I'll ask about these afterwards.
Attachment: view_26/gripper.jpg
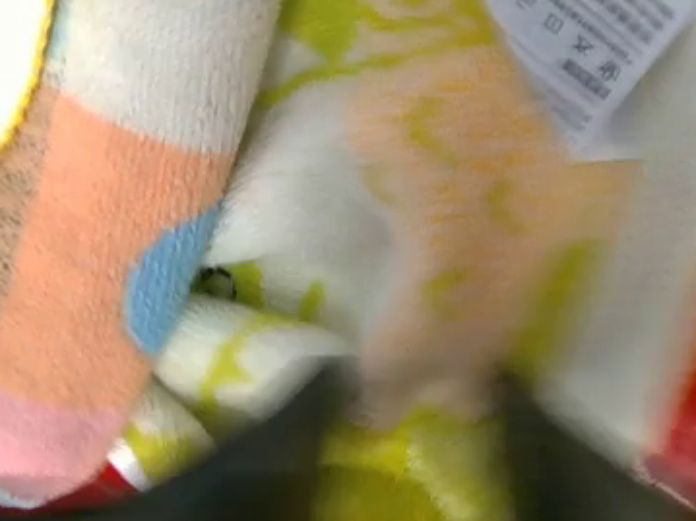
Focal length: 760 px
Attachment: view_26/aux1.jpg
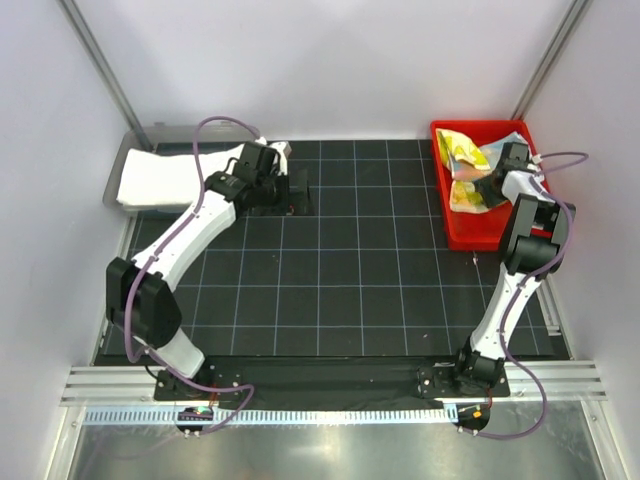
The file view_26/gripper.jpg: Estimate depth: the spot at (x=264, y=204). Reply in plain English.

Estimated at 13.2 centimetres.

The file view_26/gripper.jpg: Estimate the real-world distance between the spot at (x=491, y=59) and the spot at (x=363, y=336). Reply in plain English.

I'd say 4.8 centimetres.

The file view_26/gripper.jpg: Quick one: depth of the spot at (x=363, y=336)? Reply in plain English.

Estimated at 12.6 centimetres.

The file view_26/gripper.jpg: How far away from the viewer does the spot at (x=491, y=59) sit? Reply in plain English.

Estimated at 11.0 centimetres.

